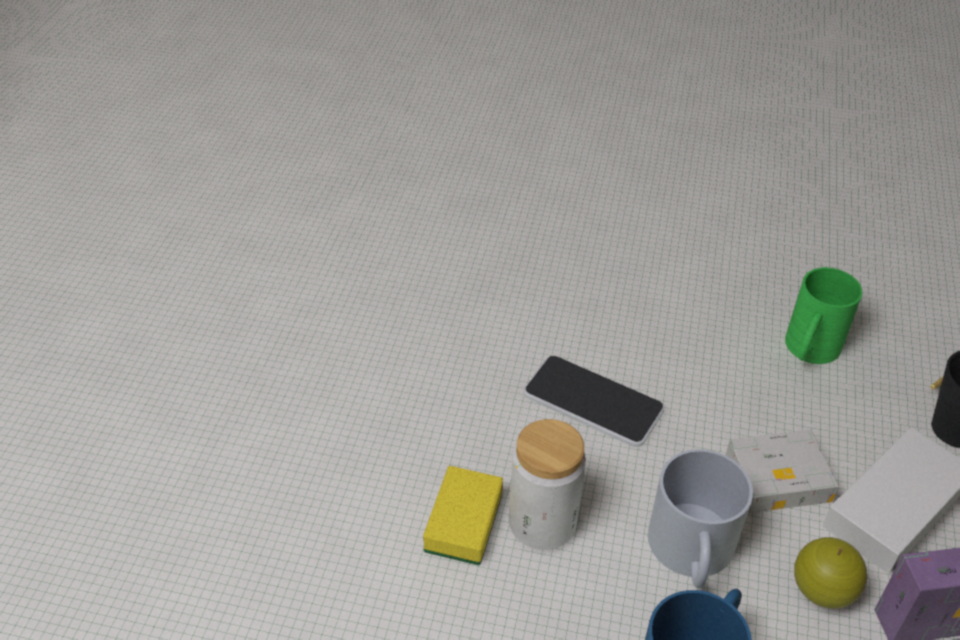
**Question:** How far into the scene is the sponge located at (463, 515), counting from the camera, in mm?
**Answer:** 1099

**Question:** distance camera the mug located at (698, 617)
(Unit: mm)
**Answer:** 1000

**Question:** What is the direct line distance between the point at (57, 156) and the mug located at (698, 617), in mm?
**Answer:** 1093

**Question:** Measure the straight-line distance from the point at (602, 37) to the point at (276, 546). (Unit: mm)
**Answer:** 1076

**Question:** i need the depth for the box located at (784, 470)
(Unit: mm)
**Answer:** 1151

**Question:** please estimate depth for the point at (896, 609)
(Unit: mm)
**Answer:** 1022

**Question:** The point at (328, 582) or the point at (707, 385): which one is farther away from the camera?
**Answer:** point at (707, 385)

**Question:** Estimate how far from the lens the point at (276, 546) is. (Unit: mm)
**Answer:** 1105

